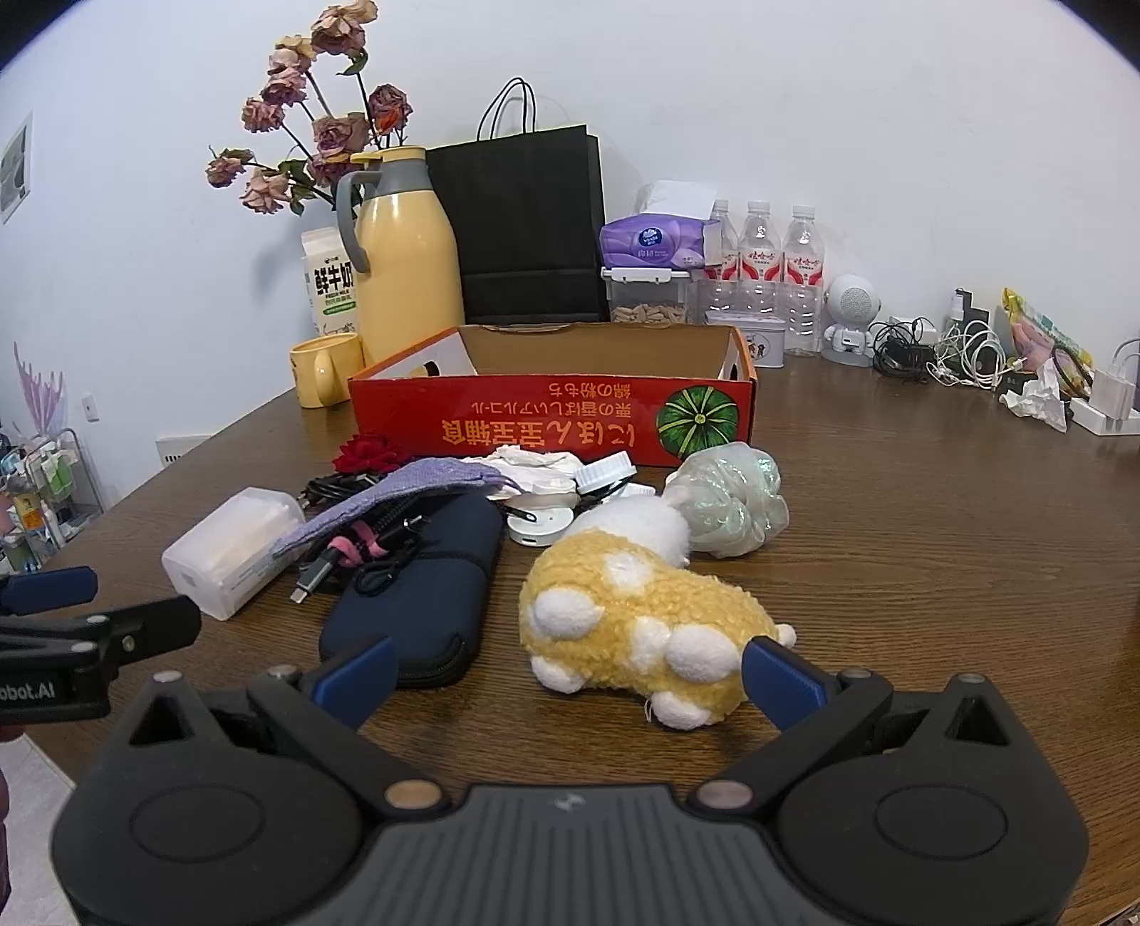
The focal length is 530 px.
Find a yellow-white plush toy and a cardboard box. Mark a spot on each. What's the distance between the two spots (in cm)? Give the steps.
Yellow-white plush toy: at (611, 609), depth ≈ 19.1 cm
Cardboard box: at (588, 390), depth ≈ 37.6 cm
Gap in the image plane ≈ 12.4 cm
Depth gap = 37.6 - 19.1 = 18.5 cm
Total distance = √(gap in the image plane² + depth gap²) = √(12.4² + 18.5²) = 22.3 cm
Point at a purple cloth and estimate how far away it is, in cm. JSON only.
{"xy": [469, 474], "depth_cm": 33.9}
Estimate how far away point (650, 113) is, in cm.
61.5
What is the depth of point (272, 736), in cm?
7.3
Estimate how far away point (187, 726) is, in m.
0.063
